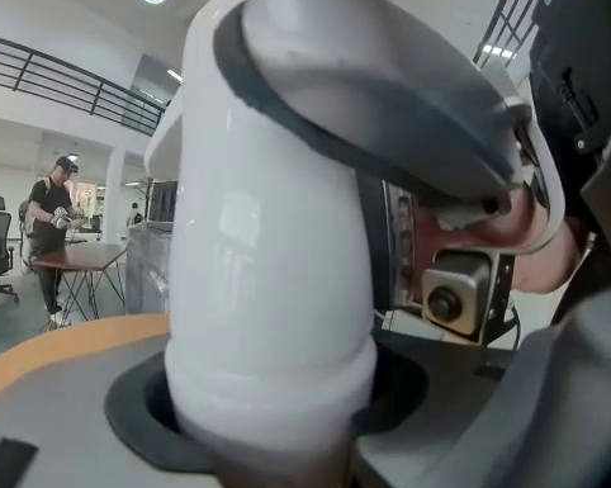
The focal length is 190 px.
Looking through the camera, the surface at 107,235 is about 3.25 m away.
From the lens, the surface at 137,283 is about 1.45 m away.
Judging by eye, the surface at 131,232 is 1.47 m from the camera.
